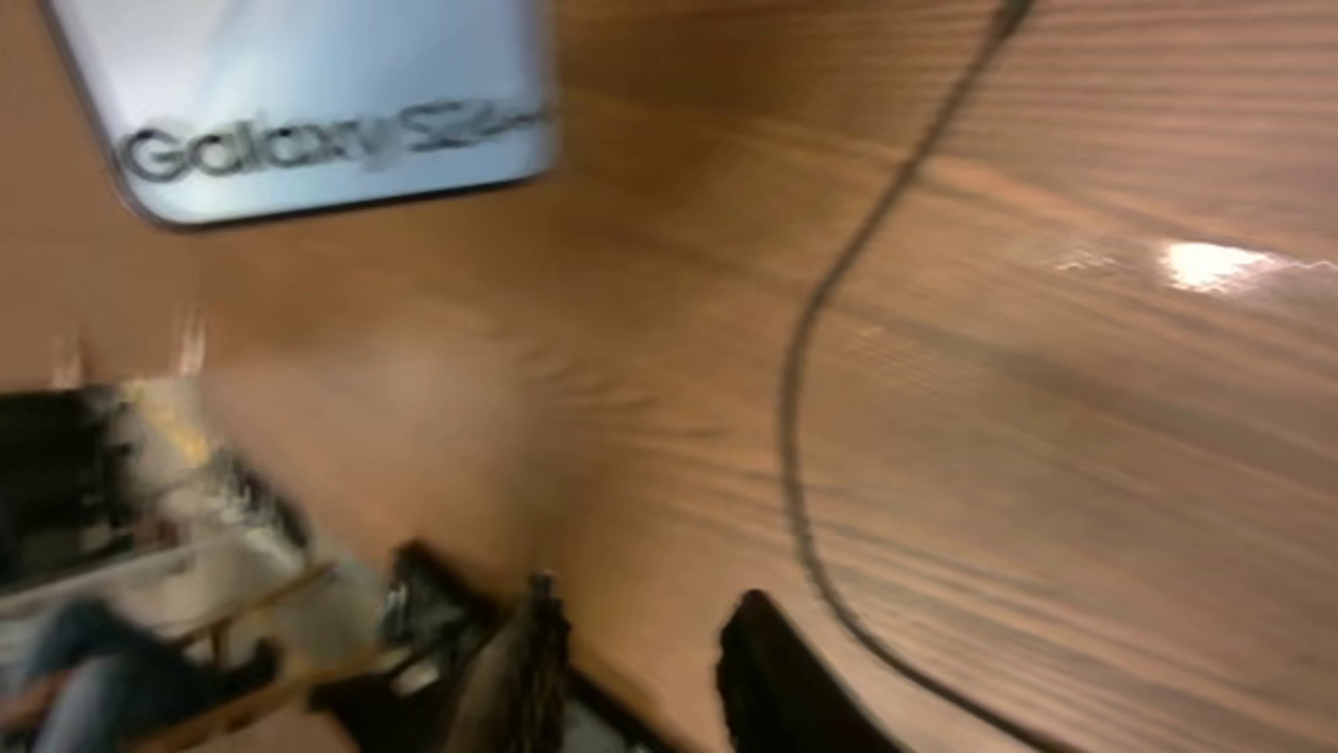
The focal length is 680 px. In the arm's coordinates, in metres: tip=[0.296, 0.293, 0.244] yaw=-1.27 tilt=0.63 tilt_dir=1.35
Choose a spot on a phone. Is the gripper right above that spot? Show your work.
Phone: pixel (316, 95)
Where the gripper would land: (967, 392)
Error right in the picture ≈ -0.065 m
Error up in the picture ≈ 0.079 m
Picture right, in the arm's axes = (cos(yaw), sin(yaw)) = (cos(-1.27), sin(-1.27)) = (0.296, -0.955)
Picture up, in the arm's axes = (-sin(yaw), cos(yaw)) = (0.955, 0.296)
Move = error right × picture right + error up × picture up = -0.065 × (0.296, -0.955) + 0.079 × (0.955, 0.296) = (0.056, 0.085) m
New position = tip + move = (0.296, 0.293) + (0.056, 0.085) = (0.352, 0.378) m
Distance to move = √(0.056² + 0.085²) = 0.102 m
Lined up (within 0.02 m)? 0.102 ≥ 0.02, so no
